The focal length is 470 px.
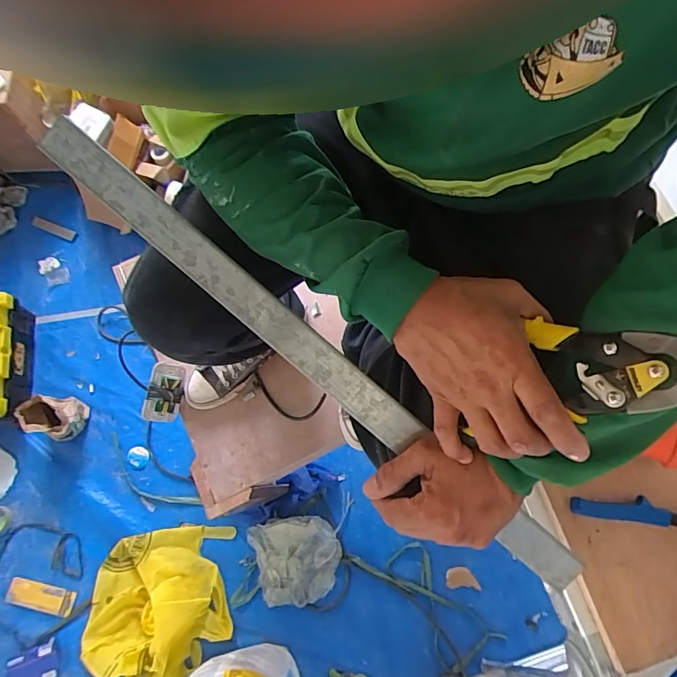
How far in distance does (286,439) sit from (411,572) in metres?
0.731

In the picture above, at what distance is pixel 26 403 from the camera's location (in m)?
1.305

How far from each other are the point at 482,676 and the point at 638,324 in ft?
4.206

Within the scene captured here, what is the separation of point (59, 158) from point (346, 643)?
1.353 metres

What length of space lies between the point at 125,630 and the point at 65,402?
2.167 feet

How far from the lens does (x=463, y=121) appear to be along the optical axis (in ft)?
1.014

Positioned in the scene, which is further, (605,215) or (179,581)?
(179,581)

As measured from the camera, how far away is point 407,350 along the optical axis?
1.247ft

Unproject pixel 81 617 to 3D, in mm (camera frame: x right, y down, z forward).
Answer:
(-740, 803, 1350)

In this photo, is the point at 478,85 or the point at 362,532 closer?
the point at 478,85

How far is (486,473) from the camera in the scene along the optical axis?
0.395 meters

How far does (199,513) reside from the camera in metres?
1.426

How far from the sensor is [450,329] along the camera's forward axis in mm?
357

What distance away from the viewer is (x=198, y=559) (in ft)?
4.357

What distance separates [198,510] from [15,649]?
1.917 feet

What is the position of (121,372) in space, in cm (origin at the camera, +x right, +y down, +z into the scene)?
(-69.3, 11.0, 150.0)

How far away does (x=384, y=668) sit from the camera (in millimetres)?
1265

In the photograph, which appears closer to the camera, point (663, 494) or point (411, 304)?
point (411, 304)

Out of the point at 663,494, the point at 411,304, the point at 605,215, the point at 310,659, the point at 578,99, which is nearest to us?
the point at 578,99

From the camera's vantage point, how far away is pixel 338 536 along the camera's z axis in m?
1.371

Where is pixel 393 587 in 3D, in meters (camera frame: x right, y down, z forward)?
(0.155, 0.705, 1.331)

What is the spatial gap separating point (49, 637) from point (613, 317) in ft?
5.381

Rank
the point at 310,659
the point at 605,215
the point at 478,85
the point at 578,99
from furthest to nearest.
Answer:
the point at 310,659, the point at 605,215, the point at 478,85, the point at 578,99
